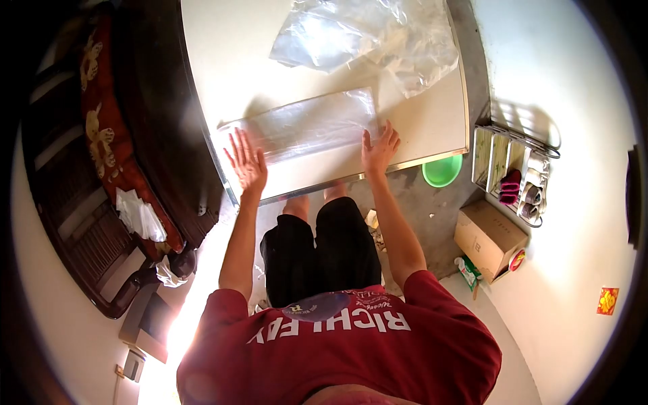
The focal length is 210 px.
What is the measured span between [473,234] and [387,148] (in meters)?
1.300

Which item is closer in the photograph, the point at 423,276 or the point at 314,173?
the point at 423,276

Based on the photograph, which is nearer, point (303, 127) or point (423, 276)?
point (423, 276)

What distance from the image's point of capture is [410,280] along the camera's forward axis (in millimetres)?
333

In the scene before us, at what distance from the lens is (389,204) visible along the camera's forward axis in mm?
452

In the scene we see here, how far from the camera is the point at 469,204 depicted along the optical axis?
1.417m

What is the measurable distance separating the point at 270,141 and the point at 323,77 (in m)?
0.217

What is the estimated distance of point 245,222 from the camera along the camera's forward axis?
45.0 centimetres

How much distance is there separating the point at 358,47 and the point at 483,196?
155.8 cm

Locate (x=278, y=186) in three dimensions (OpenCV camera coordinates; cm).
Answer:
(-13.1, -3.5, 57.8)

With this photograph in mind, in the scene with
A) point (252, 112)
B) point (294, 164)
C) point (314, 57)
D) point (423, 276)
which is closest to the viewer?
point (423, 276)

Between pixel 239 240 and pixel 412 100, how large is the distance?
573 millimetres

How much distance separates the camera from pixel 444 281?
1.588 metres

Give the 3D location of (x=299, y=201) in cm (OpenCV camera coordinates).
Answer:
(-10.5, 1.3, 87.2)

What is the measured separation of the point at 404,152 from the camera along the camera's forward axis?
0.580m

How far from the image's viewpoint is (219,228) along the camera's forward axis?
122.4 centimetres

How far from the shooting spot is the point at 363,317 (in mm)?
259

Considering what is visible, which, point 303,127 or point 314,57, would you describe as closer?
point 314,57

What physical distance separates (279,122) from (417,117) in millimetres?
388

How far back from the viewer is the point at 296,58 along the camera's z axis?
1.393 ft

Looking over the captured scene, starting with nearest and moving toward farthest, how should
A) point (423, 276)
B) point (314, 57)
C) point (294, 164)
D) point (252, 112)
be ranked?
point (423, 276) < point (314, 57) < point (252, 112) < point (294, 164)

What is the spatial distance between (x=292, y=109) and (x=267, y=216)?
2.779ft

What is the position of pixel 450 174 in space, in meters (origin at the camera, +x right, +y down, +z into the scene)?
(0.830, -0.156, 1.183)
